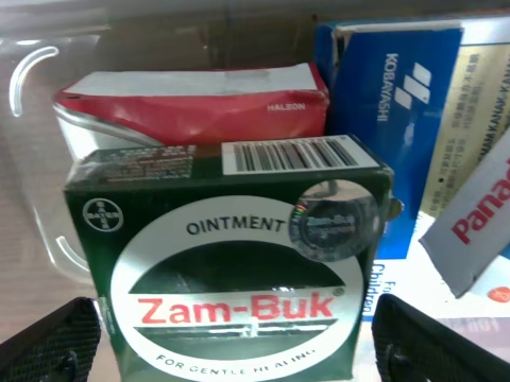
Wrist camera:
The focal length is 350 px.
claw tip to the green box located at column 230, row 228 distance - 0.038 metres
